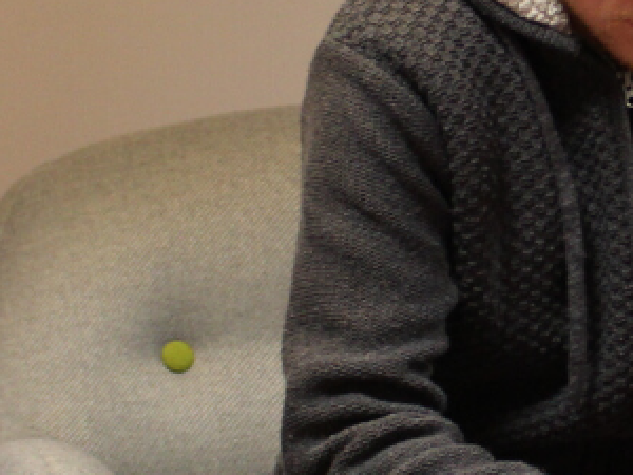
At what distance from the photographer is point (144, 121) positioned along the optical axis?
2.13 m

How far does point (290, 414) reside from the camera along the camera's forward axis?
1.30m

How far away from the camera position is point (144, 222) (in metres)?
1.75

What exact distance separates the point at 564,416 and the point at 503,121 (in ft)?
0.70

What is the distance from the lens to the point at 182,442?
1.68 meters

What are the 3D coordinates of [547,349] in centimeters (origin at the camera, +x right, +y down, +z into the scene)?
(16, 8, 135)

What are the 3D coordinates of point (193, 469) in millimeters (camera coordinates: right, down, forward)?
(-99, 194, 1670)

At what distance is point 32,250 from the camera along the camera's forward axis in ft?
5.76

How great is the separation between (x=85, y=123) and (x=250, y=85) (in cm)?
18

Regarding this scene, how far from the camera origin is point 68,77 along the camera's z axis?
2.10m

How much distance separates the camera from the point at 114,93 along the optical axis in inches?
83.4

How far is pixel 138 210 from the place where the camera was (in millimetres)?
1763

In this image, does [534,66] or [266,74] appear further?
[266,74]

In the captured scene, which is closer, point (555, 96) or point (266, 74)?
point (555, 96)

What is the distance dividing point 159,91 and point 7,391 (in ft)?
1.78

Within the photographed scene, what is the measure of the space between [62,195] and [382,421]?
631 millimetres

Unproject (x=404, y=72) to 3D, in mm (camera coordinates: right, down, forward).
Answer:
(61, -113, 1325)

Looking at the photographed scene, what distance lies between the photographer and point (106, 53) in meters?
2.11

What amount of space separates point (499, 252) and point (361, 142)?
129 millimetres

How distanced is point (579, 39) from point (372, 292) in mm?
231
